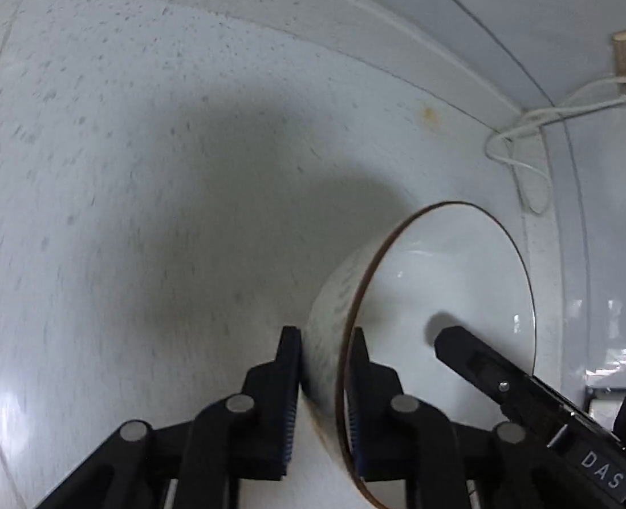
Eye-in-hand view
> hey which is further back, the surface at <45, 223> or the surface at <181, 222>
the surface at <181, 222>
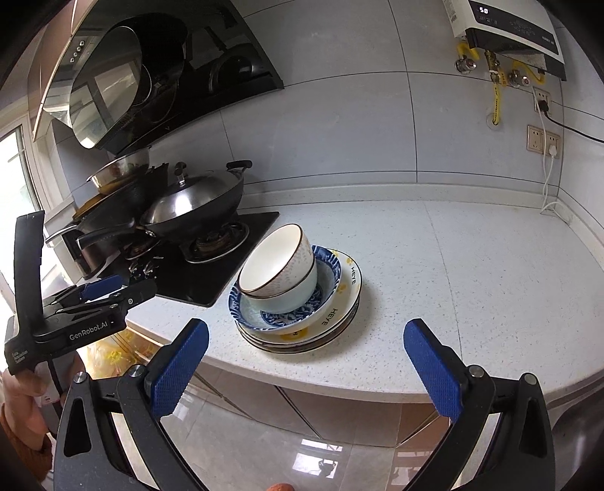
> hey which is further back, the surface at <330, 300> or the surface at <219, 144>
the surface at <219, 144>
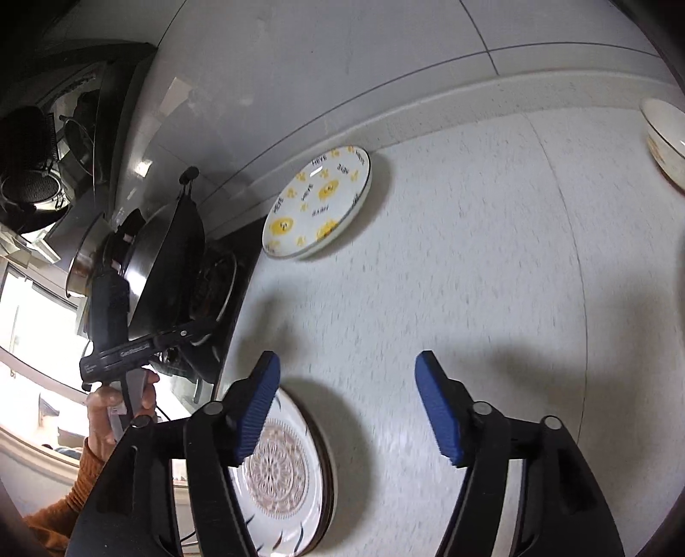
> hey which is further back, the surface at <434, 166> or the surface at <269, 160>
the surface at <269, 160>
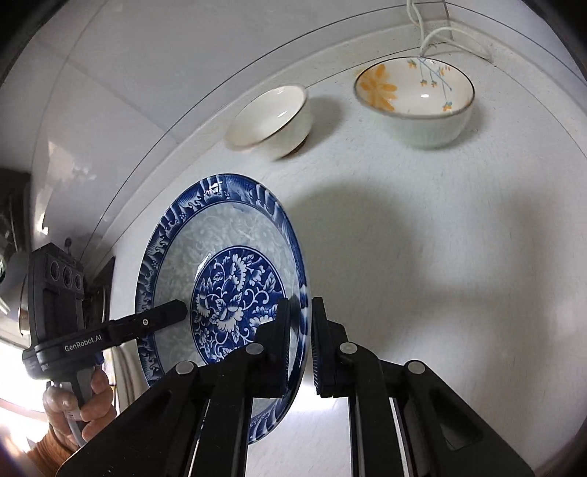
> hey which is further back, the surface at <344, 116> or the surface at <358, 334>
the surface at <344, 116>
